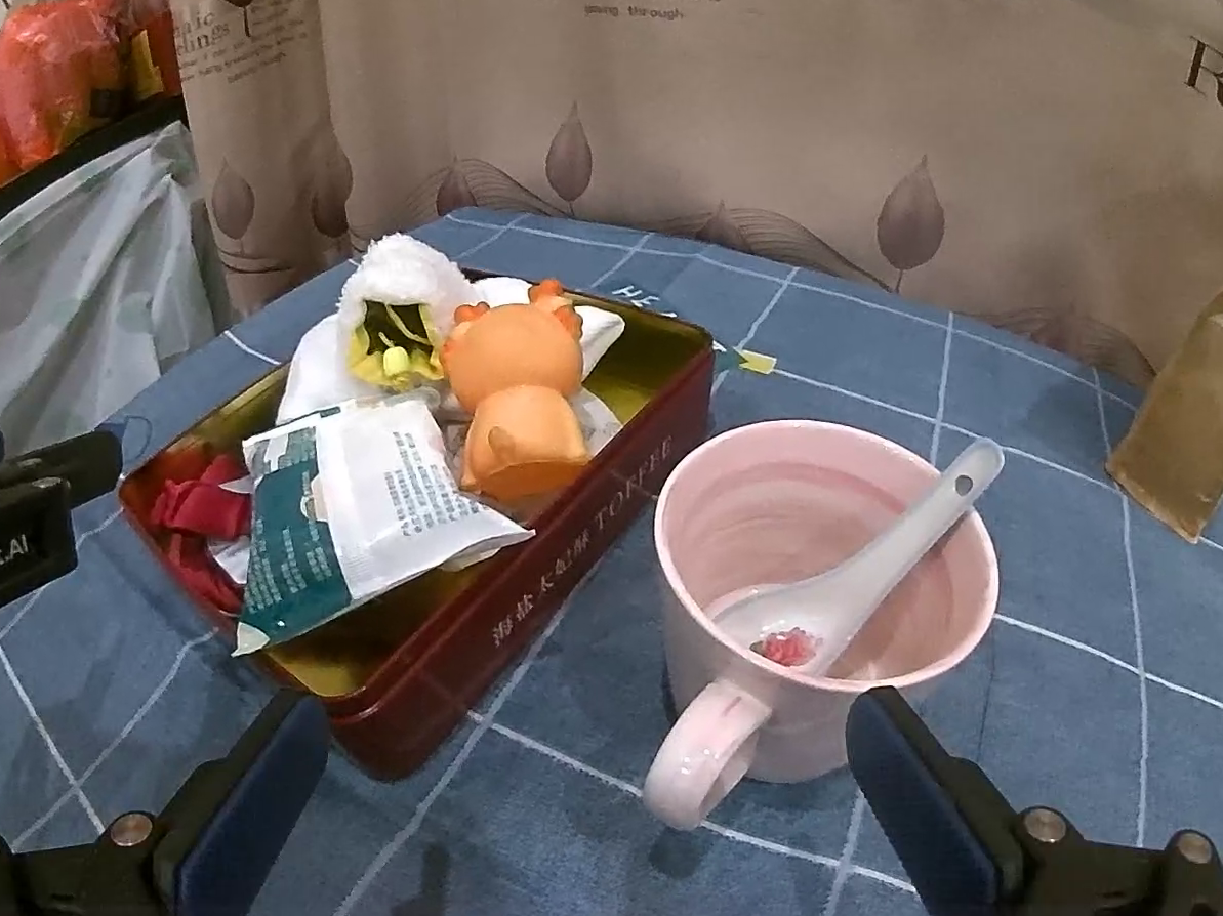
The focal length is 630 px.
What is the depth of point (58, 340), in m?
0.529
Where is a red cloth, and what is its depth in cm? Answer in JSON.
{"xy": [190, 514], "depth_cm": 21.2}
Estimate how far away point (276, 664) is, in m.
0.168
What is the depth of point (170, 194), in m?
0.583
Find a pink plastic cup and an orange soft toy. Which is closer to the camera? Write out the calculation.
Pink plastic cup: pixel (776, 501), depth: about 19.9 cm
Orange soft toy: pixel (515, 367), depth: about 22.3 cm
Compare the depths: 19.9 < 22.3
Closer to the camera: pink plastic cup
